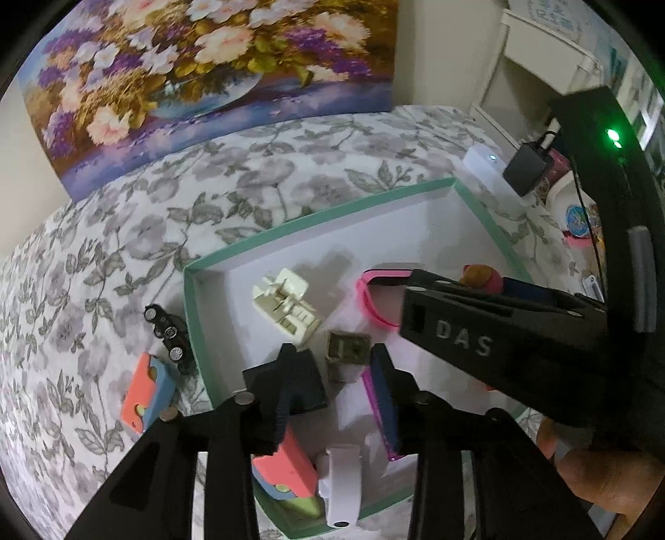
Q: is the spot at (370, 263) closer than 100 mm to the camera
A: no
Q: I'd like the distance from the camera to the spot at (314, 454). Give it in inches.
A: 6.4 in
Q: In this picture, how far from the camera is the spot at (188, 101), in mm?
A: 244 mm
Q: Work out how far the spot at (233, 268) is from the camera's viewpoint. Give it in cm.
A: 21.9 cm
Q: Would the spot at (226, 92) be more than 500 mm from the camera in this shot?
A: no
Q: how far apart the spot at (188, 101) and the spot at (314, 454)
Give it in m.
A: 0.435 m
